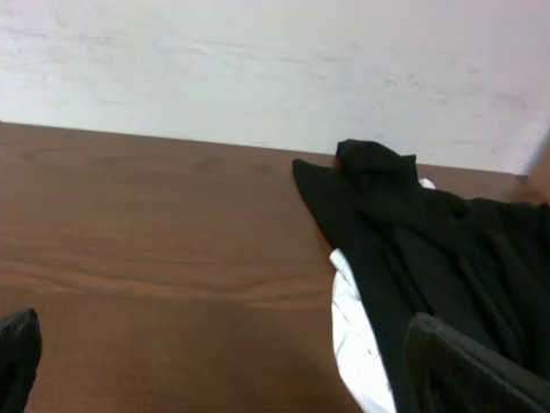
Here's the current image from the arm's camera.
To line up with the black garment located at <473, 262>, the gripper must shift right.
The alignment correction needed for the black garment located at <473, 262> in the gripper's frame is 23.4 cm to the right and 12.1 cm down.
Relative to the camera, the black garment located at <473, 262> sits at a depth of 34.5 cm.
